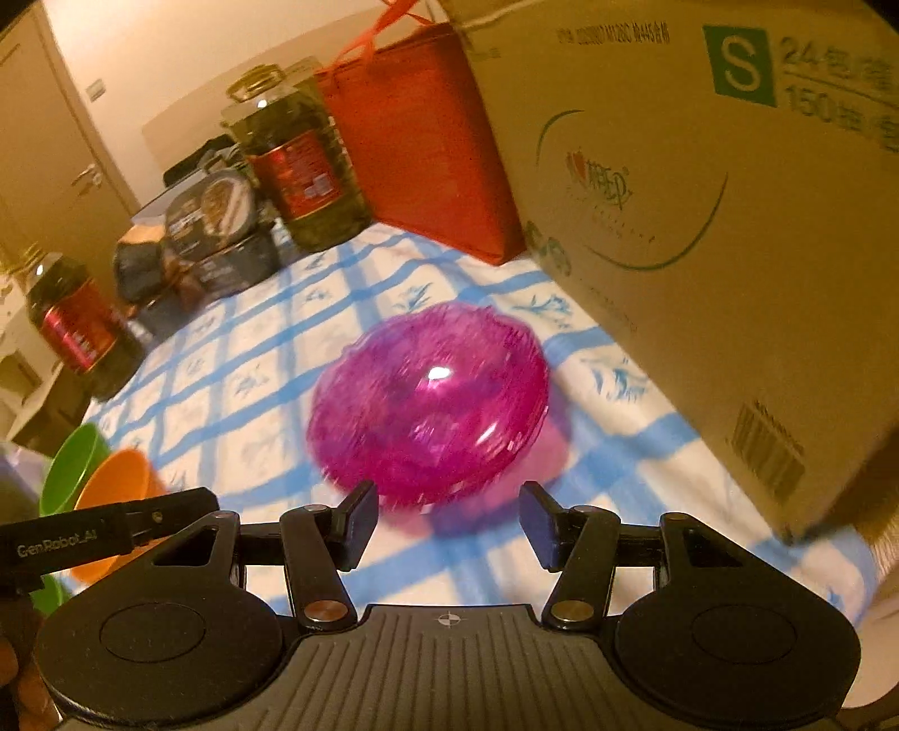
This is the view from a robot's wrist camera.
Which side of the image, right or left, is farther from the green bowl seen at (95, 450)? right
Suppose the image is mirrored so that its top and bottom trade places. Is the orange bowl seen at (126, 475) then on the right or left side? left
